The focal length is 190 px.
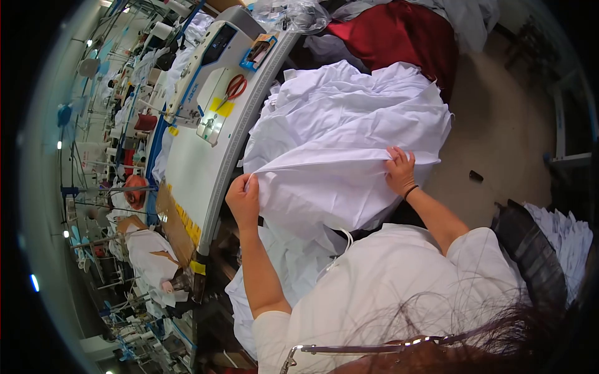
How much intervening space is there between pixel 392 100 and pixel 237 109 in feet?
1.861

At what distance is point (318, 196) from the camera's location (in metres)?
0.437

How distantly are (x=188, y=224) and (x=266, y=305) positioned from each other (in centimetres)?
70.4

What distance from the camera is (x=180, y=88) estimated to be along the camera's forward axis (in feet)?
1.635

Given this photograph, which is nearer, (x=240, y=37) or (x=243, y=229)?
(x=243, y=229)

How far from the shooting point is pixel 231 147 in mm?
682

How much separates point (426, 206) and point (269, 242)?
65.8 cm

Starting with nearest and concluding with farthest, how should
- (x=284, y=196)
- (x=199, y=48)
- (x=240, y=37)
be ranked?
(x=284, y=196) → (x=199, y=48) → (x=240, y=37)

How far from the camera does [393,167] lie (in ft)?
1.508

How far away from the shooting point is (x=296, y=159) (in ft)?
1.373

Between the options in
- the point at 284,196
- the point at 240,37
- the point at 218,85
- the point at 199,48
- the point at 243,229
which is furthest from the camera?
the point at 218,85

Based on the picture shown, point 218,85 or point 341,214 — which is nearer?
point 341,214

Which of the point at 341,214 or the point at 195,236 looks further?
the point at 195,236

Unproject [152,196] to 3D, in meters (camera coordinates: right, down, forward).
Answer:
(-1.255, 0.090, 1.102)

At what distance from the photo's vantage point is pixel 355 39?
669 mm

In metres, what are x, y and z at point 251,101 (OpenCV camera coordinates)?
(-0.232, -0.317, 0.649)

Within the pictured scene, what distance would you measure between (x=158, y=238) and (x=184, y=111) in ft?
2.784

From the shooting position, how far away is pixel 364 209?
533 mm

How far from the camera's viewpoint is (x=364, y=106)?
56.9 cm

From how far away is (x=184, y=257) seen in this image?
0.847 meters

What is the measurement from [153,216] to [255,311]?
4.703ft

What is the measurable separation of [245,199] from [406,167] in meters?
0.394

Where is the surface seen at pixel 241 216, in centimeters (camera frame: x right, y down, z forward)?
(-13.8, 6.0, 34.6)
